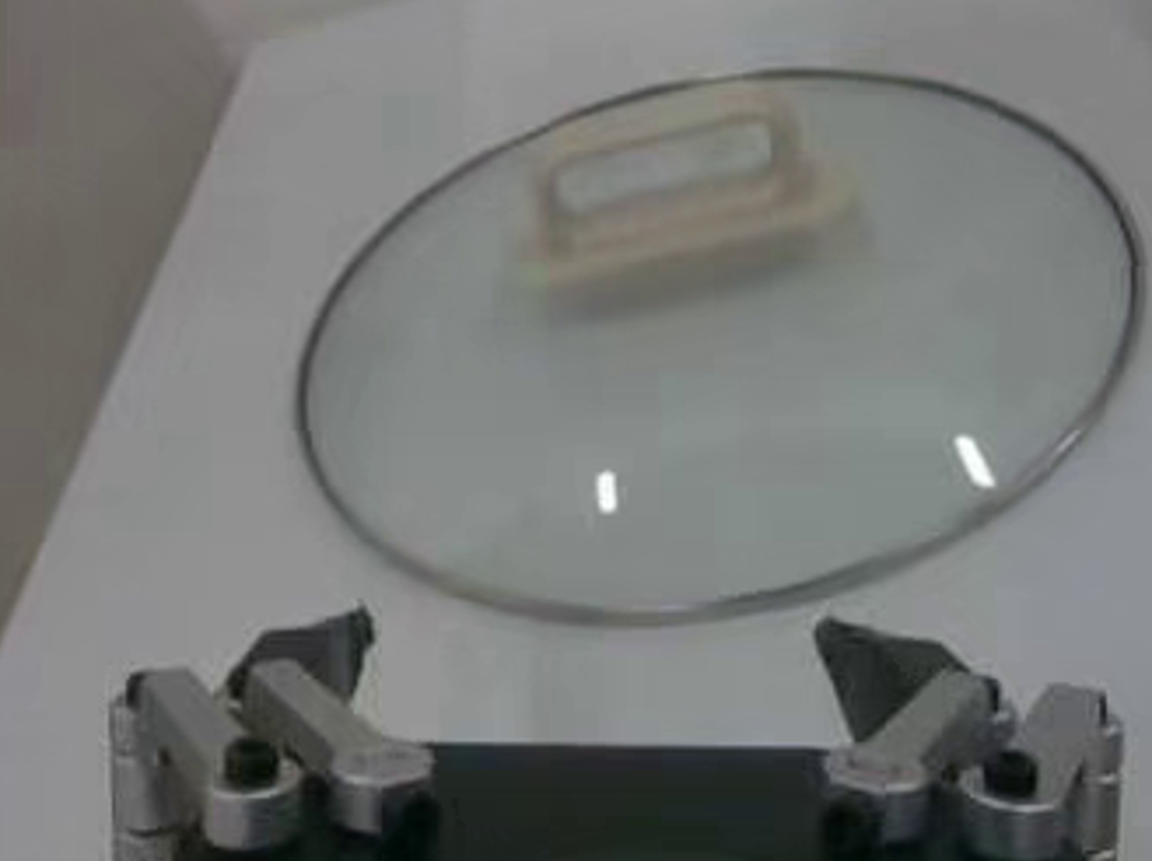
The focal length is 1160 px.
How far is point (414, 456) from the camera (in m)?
0.37
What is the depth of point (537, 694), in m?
0.29
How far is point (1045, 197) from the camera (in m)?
0.38
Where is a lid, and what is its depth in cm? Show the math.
Position in the image: (726, 344)
Opposite edges: (305, 448), (1134, 241)
Span in pixels = sqrt((1134 - 305)^2 + (448 - 241)^2) = 854 px
Actual span: about 27.2 cm
Distance from the camera = focal length * actual span / span in pixels = 1160 * 27.2 / 854 = 36.9 cm
